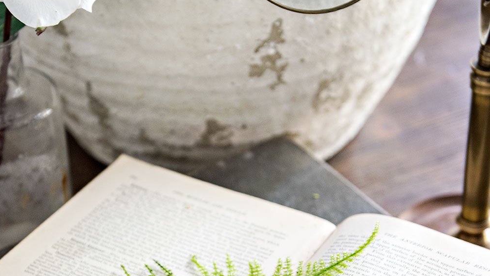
Query: What's the z-distance of the rose stem from the camera (m)? Leave out the unit.
Result: 0.648
